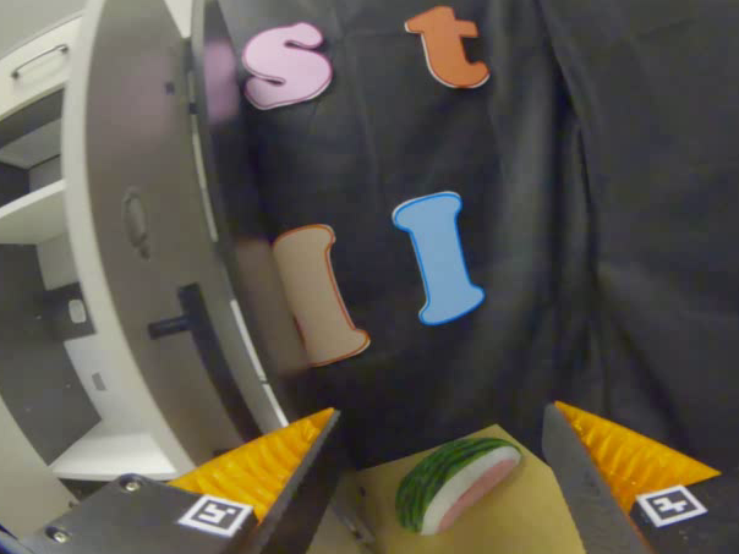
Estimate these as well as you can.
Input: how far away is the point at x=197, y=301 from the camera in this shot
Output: approximately 20.4 centimetres
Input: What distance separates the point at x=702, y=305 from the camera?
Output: approximately 63.5 centimetres
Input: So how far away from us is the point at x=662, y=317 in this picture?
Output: approximately 74.8 centimetres
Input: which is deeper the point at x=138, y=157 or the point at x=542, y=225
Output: the point at x=542, y=225
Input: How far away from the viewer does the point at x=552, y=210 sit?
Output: approximately 87.9 centimetres
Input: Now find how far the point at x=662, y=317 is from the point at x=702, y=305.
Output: approximately 12.3 centimetres
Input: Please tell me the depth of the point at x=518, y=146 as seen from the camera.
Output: approximately 87.2 centimetres
